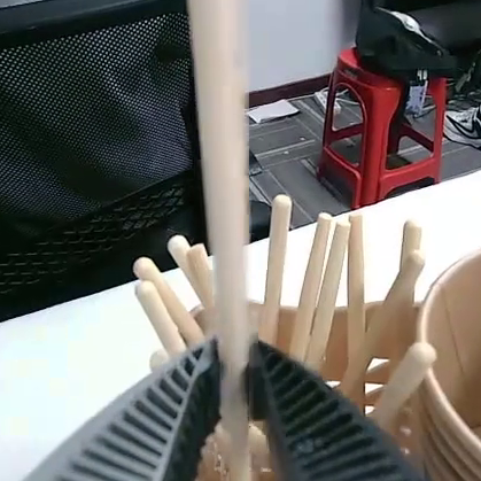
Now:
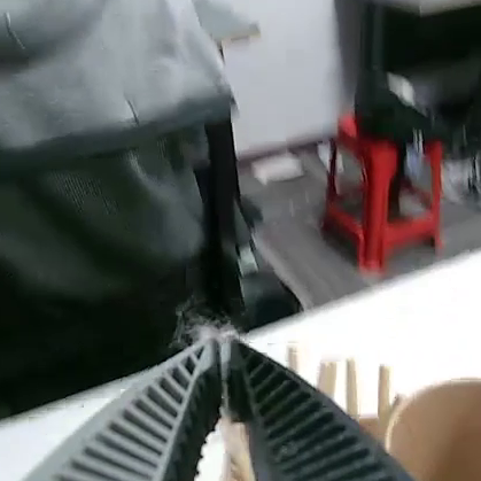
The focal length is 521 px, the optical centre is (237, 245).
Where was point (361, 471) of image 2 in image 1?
on the gripper
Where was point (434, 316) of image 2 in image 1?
[455, 225]
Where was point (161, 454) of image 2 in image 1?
on the gripper
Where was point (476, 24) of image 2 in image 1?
out of view
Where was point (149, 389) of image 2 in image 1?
on the gripper
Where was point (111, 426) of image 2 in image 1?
on the gripper
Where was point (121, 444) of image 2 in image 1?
on the gripper
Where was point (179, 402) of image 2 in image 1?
on the gripper
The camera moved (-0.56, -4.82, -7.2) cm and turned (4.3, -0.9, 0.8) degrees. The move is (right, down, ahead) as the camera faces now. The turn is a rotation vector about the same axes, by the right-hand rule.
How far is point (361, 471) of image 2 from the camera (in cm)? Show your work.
In image 1: it moves with the camera, so can't triangulate
Depth ≈ 8.5 cm
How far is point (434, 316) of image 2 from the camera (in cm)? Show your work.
In image 1: (455, 225)
Lens distortion: small
Corrected for the turn = (455, 225) rotated by (-4.3, 0.9, -0.8) degrees = (465, 261)
Parallax in y = 261 − 316 = -55 px
Pixels from centre = 261 − 245 = 16 px
Depth = (focal length × move down − pixels from centre × move ahead) / parallax = (521 × (-4.82) − 16 × (-7.2)) / (-55) = (-2511.22 − (-115.2)) / (-55) = -2396.02 / (-55) = 43.6 cm
